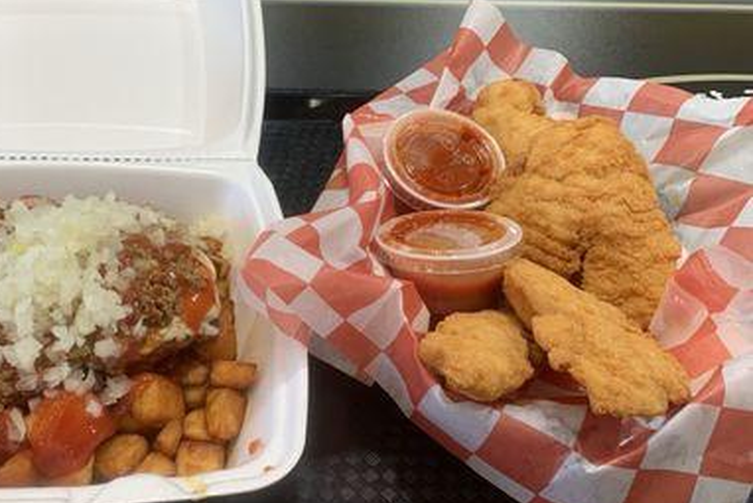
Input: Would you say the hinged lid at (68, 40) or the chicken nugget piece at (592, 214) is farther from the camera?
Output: the hinged lid
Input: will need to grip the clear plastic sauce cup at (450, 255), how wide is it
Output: 6.4 centimeters
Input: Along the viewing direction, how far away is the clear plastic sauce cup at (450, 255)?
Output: 61.8 centimeters
